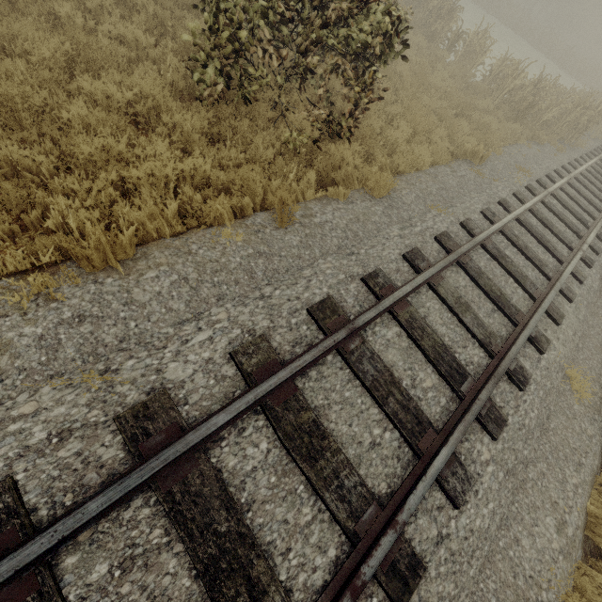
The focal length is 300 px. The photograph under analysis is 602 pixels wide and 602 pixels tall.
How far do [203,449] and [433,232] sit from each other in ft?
16.1

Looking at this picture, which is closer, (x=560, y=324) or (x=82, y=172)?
(x=82, y=172)

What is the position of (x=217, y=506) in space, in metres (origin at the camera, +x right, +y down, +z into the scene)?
(-0.62, 1.53, 2.25)

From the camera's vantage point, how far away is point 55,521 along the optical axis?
190 cm

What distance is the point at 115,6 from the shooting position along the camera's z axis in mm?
5707

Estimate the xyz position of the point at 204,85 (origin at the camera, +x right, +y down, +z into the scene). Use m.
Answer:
(-1.51, -3.37, 4.70)

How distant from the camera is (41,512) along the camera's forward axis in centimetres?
195

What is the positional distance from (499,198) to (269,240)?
629 centimetres

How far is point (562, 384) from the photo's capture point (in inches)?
189

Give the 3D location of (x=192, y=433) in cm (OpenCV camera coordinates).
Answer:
(-82, 100, 227)

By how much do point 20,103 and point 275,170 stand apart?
3371 mm

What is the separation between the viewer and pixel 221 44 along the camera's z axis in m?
4.64

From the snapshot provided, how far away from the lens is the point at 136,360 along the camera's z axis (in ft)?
8.66

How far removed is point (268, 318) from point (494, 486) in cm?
306

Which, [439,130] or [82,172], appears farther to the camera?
[439,130]

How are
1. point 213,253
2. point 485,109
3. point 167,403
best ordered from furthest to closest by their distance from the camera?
point 485,109
point 213,253
point 167,403

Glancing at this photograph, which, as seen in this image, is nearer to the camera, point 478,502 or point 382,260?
point 478,502

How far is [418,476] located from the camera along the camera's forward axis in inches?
114

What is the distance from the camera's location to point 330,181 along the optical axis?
575cm

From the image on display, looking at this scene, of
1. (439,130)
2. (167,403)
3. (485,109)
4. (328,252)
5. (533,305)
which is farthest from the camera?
(485,109)

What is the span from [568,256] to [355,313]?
6.34 m

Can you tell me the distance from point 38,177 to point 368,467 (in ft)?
16.9

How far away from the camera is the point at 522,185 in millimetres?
8219
